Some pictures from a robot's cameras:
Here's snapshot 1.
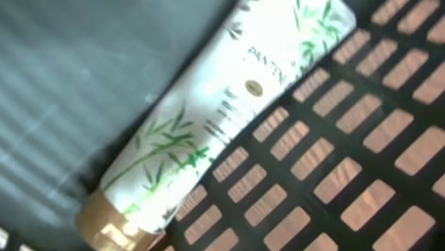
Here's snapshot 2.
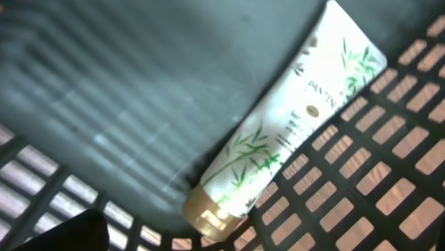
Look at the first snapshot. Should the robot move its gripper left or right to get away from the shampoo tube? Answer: Left.
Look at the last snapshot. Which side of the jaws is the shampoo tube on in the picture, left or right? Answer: Right.
